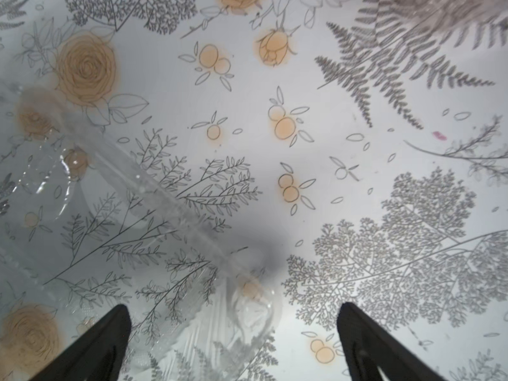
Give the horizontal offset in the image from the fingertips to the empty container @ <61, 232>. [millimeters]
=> 112 millimeters to the left
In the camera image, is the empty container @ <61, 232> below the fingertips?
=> no
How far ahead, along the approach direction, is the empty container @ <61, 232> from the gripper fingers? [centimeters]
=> 5.3 centimeters
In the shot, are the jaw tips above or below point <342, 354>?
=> above
